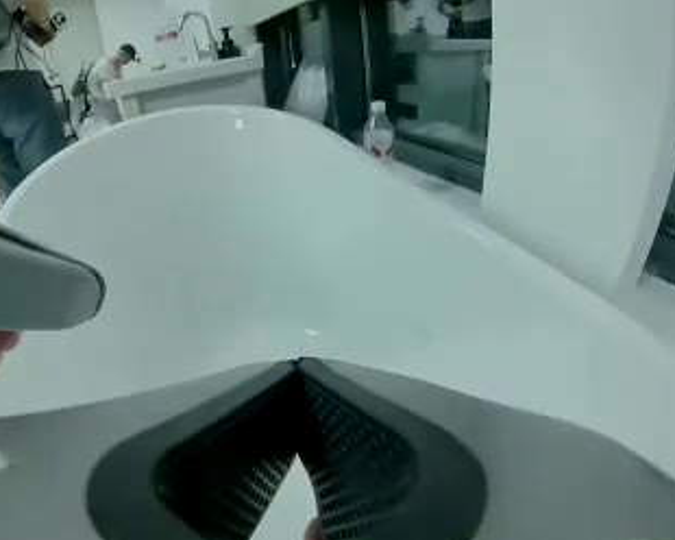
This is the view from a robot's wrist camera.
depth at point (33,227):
48.7 cm
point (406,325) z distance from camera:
58.7 cm
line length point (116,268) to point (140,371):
24.5 cm
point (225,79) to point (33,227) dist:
70.1 cm
